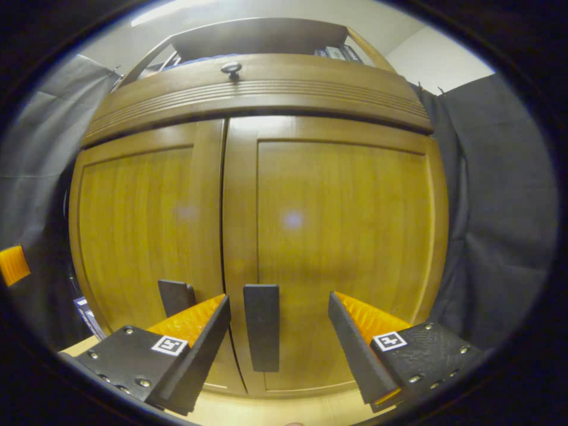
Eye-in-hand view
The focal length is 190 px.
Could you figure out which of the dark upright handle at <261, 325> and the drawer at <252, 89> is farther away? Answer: the drawer
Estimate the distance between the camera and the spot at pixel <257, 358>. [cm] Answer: ~13.9 cm
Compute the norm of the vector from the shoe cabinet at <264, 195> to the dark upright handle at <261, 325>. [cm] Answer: ~13.8 cm
